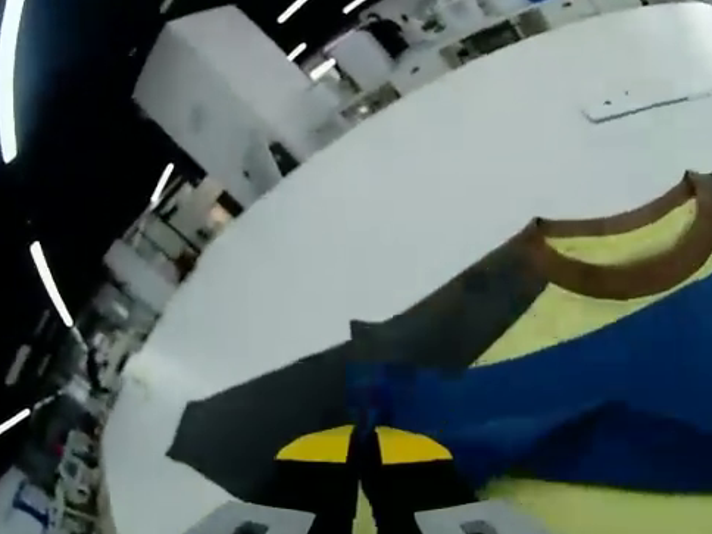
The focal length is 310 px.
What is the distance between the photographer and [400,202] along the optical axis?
0.336 m

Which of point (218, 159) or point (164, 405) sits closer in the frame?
point (164, 405)

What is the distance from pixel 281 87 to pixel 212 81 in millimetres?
659

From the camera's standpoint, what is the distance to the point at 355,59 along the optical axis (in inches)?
73.93

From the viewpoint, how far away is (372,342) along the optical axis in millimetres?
205

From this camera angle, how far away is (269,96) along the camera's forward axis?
7.820ft

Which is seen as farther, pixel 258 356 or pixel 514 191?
pixel 258 356

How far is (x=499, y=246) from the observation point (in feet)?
0.628

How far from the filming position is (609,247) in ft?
0.411

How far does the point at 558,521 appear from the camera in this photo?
0.065m

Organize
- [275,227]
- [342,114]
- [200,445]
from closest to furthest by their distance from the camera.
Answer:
[200,445] → [275,227] → [342,114]

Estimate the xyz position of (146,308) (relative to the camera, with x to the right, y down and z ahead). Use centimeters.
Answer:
(-369.1, 64.6, 455.6)

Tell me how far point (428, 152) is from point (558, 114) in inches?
7.13

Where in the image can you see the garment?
(664, 365)

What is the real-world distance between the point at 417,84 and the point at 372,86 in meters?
0.333

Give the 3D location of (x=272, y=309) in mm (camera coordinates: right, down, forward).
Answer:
(-103, 52, 372)

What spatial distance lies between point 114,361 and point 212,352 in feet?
16.794

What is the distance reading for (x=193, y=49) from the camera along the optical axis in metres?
1.907
